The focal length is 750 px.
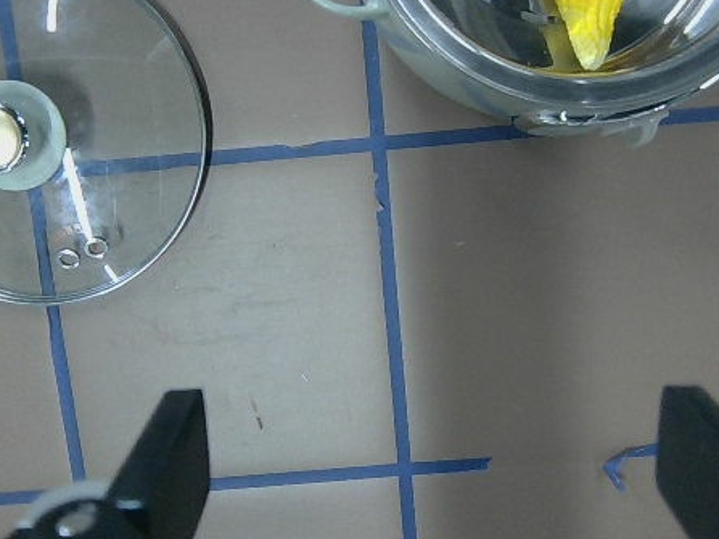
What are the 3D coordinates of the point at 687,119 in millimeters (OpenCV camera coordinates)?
(219, -100, 491)

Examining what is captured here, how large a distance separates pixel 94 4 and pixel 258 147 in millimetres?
141

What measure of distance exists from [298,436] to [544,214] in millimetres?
234

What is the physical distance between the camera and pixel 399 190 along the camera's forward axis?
50.8cm

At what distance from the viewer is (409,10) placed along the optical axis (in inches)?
14.14

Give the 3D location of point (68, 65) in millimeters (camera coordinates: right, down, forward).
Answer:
(-193, -136, 496)

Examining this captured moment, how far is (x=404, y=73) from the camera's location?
1.609 ft

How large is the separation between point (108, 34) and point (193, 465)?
42.3 centimetres

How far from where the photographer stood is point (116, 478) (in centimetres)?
11.5

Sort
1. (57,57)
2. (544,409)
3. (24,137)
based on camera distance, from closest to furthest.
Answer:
1. (24,137)
2. (57,57)
3. (544,409)

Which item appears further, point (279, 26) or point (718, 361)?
point (718, 361)

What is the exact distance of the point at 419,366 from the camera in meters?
0.53

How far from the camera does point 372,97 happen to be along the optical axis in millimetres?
495

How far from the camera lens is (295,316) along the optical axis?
0.53 meters

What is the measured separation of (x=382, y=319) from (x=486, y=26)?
21.0 cm

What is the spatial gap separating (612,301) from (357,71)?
23.5 cm

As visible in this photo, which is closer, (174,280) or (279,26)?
(279,26)

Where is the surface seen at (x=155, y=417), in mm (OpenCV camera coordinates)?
(-35, 25, 133)

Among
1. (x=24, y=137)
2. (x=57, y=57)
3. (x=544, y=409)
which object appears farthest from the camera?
(x=544, y=409)

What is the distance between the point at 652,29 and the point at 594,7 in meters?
0.04

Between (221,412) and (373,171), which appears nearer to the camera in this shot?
(373,171)

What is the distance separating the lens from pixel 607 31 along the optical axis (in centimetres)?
40.2

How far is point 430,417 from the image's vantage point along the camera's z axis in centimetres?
54.2
